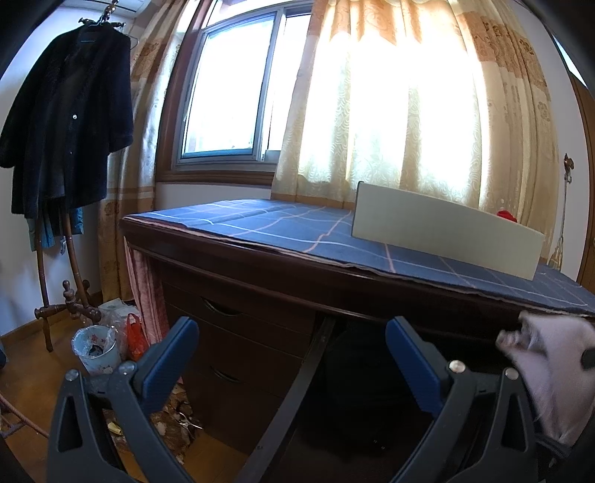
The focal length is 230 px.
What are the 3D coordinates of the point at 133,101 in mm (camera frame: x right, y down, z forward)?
(-875, -848, 817)

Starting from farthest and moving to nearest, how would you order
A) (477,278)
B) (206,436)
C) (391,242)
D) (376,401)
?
1. (206,436)
2. (391,242)
3. (477,278)
4. (376,401)

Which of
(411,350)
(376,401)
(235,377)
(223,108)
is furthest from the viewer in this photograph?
(223,108)

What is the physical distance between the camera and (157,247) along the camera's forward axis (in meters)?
0.300

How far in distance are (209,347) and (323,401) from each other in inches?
10.73

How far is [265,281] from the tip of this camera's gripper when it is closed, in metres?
0.115

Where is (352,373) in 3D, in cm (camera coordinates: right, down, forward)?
(5.6, 10.9, 18.2)

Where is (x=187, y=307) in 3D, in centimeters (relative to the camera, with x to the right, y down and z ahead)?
(-18.5, 9.6, 36.7)

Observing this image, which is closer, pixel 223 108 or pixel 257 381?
pixel 257 381

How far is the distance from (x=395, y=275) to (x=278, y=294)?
12.2 centimetres

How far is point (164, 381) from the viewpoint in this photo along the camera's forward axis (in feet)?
0.212

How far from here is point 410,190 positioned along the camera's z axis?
0.648 meters

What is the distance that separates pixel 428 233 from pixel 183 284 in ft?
1.301

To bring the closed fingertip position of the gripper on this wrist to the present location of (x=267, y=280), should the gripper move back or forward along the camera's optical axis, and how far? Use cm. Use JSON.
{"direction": "forward", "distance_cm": 11.0}

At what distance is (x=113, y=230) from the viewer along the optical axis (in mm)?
991

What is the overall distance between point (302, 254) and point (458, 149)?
0.698 metres

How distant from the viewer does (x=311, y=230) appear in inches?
13.12

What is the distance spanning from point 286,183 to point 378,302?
26.92 inches

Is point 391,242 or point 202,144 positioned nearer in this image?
point 391,242

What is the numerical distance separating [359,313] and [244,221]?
0.745ft

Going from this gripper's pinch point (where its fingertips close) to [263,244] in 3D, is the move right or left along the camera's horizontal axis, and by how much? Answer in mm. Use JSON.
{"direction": "left", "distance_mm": 29}

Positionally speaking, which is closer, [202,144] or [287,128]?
[287,128]

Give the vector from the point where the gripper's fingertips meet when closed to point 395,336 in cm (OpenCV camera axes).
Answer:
(5.3, 0.7, -2.9)

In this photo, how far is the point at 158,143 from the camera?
1.033m

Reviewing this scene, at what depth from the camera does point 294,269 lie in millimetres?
221

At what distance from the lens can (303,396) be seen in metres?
0.142

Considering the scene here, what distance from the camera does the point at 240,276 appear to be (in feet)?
0.832
